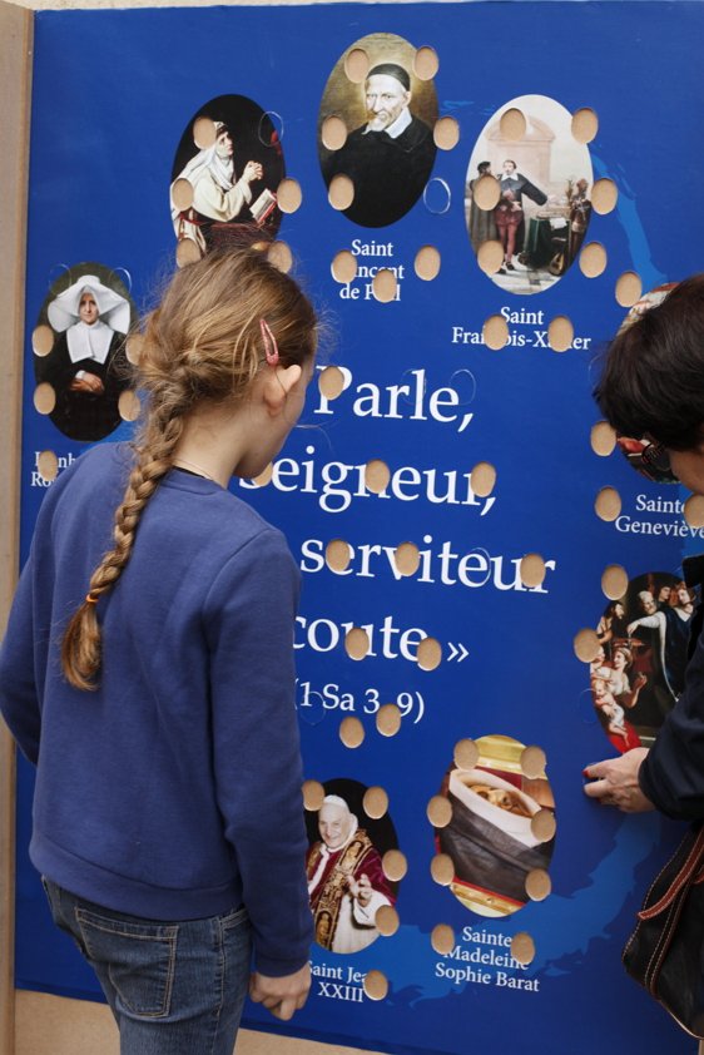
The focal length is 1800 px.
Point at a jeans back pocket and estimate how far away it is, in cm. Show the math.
Position in the image: (133, 960)
Opposite edges: (77, 907), (169, 1013)
Apparent span = sqrt((169 - 77)^2 + (1013 - 907)^2) = 140 px
Real span: about 13.7 cm
Depth = focal length * real span / apparent span = 1800 * 13.7 / 140 = 176.1 cm
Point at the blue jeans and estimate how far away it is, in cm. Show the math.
Position in the image: (163, 974)
Opposite edges: (43, 881), (238, 1021)
Apparent span = sqrt((238 - 43)^2 + (1021 - 881)^2) = 240 px
Real span: about 23.6 cm
Depth = focal length * real span / apparent span = 1800 * 23.6 / 240 = 177.0 cm
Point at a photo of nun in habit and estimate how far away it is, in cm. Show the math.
Position in the image: (87, 358)
Opposite edges: (83, 439), (90, 275)
Apparent span = sqrt((90 - 83)^2 + (439 - 275)^2) = 164 px
Real span: about 21.0 cm
Depth = focal length * real span / apparent span = 1800 * 21.0 / 164 = 230.5 cm
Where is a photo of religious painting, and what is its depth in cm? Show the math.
Position in the image: (530, 193)
Opposite edges: (528, 293), (530, 95)
Apparent span = sqrt((530 - 528)^2 + (293 - 95)^2) = 198 px
Real span: about 23.1 cm
Depth = focal length * real span / apparent span = 1800 * 23.1 / 198 = 210.0 cm
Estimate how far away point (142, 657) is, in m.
1.702
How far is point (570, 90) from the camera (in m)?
2.063
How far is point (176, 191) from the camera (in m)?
2.228
